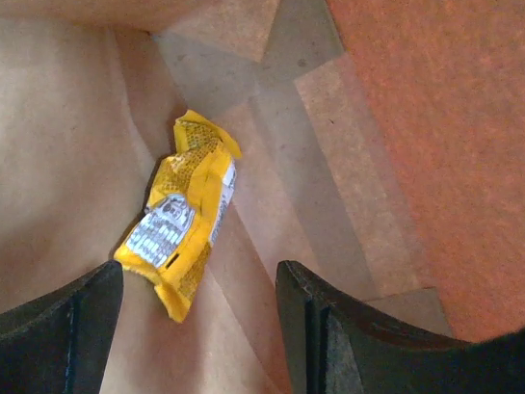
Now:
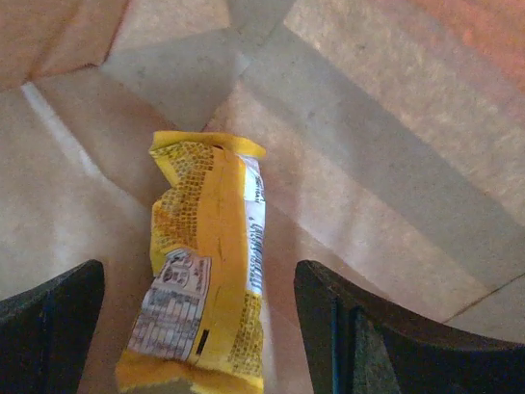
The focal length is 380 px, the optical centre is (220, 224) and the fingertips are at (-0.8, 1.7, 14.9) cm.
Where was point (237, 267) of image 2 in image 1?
[208, 223]
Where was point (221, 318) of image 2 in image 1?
[189, 250]
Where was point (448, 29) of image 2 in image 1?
[381, 138]
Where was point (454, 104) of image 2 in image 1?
[365, 182]
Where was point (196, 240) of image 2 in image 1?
[187, 194]
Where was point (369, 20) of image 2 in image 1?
[343, 108]
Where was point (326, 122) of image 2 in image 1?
[289, 156]
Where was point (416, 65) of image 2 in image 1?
[356, 148]
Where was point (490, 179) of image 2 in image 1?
[365, 236]
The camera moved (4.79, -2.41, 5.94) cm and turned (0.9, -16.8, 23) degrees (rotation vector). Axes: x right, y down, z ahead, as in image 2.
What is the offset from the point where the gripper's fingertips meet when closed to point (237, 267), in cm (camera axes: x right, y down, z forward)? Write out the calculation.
Match in image 1: (208, 223)
Lens distortion: small
Corrected for the turn = (208, 223) rotated by (-0.9, 16.8, -23) degrees = (320, 211)
Parallax in x = 320 - 237 = 83 px
Pixels from centre = 320 - 220 = 100 px
Depth = (focal length × move right - pixels from centre × move ahead) / parallax = (380 × 4.79 - 100 × 5.94) / 83 = (1820.2 - 594) / 83 = 1226.2 / 83 = 14.8 cm
Right of the camera = (x - centre x) × depth / focal length = (237 - 220) × 14.8 / 380 = 0.7 cm
Down from the camera = (y - centre y) × depth / focal length = (267 - 224) × 14.8 / 380 = 1.7 cm
Offset = (right, down, depth) - fingertips = (0.7, 1.7, 14.8) - (-0.8, 1.7, 14.9) = (1.5, 0.0, -0.1) cm
Between the fingers? yes
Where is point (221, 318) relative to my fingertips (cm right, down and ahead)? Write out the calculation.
Match in image 1: (189, 250)
Lens distortion: small
Corrected for the turn = (189, 250) rotated by (-0.9, 16.8, -23) degrees = (313, 244)
Parallax in x = 313 - 221 = 92 px
Pixels from centre = 313 - 220 = 93 px
Depth = (focal length × move right - pixels from centre × move ahead) / parallax = (380 × 4.79 - 93 × 5.94) / 92 = (1820.2 - 552.42) / 92 = 1267.78 / 92 = 13.8 cm
Right of the camera = (x - centre x) × depth / focal length = (221 - 220) × 13.8 / 380 = 0.0 cm
Down from the camera = (y - centre y) × depth / focal length = (318 - 224) × 13.8 / 380 = 3.4 cm
Offset = (right, down, depth) - fingertips = (0.0, 3.4, 13.8) - (-0.8, 1.7, 14.9) = (0.8, 1.7, -1.1) cm
Between the fingers? yes
